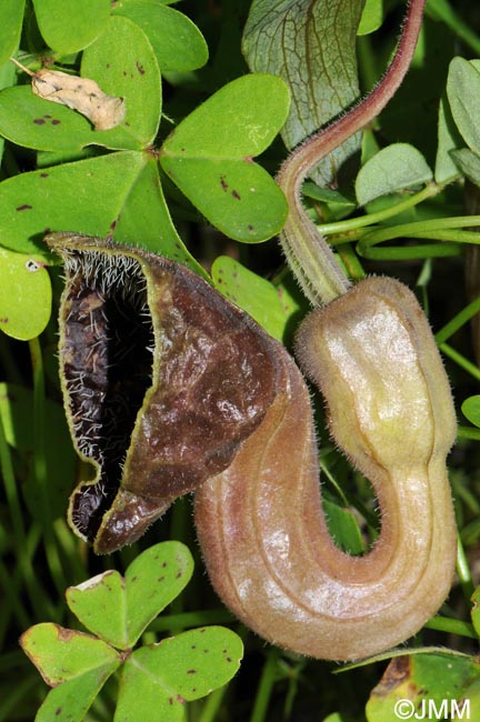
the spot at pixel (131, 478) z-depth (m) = 0.157
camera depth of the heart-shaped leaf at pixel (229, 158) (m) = 0.172
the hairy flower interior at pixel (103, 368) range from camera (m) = 0.181
